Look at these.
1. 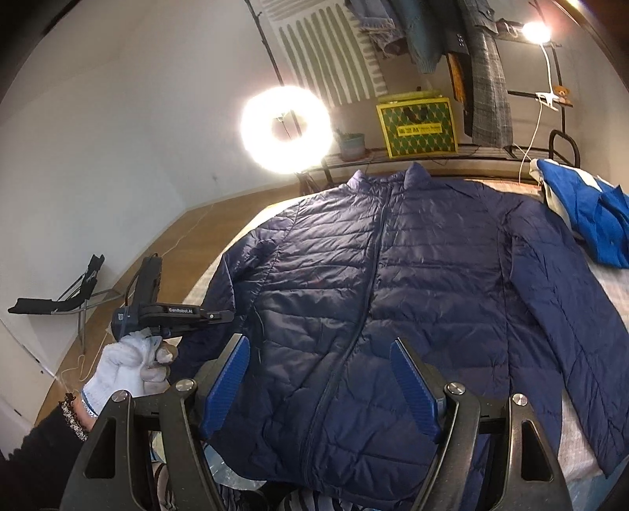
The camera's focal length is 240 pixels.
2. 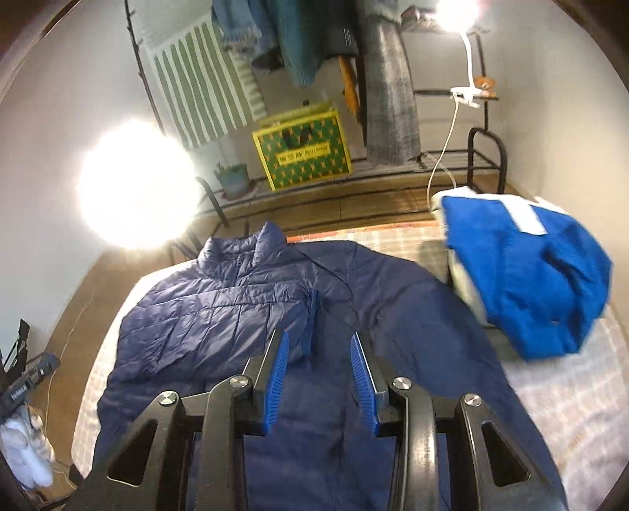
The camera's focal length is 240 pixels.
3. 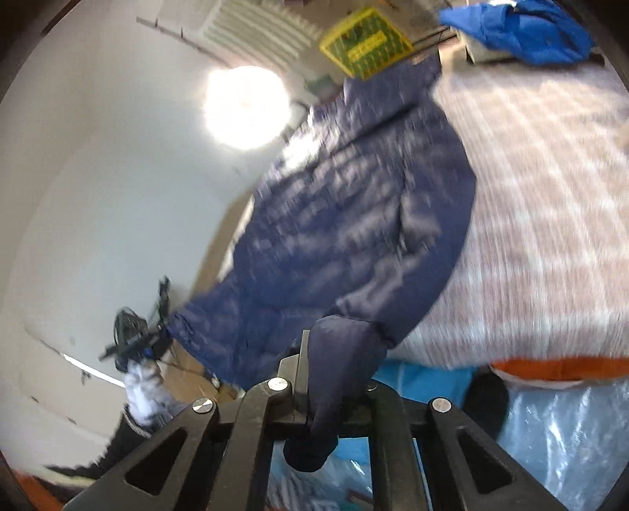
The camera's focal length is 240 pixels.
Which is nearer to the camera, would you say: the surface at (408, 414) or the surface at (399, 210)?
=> The surface at (408, 414)
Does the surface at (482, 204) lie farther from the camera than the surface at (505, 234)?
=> Yes
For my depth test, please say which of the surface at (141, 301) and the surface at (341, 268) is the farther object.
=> The surface at (141, 301)
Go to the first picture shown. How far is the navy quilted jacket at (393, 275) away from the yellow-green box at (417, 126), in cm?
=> ~93.5 centimetres
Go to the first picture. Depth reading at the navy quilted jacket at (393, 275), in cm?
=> ~32.5 centimetres
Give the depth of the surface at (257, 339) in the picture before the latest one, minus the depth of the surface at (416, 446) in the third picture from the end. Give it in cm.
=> 15.2 centimetres
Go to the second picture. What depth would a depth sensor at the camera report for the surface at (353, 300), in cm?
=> ~32.8 centimetres
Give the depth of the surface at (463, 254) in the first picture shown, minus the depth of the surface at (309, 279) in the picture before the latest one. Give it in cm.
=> -7.0 centimetres
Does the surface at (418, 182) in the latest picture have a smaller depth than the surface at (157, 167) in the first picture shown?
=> Yes
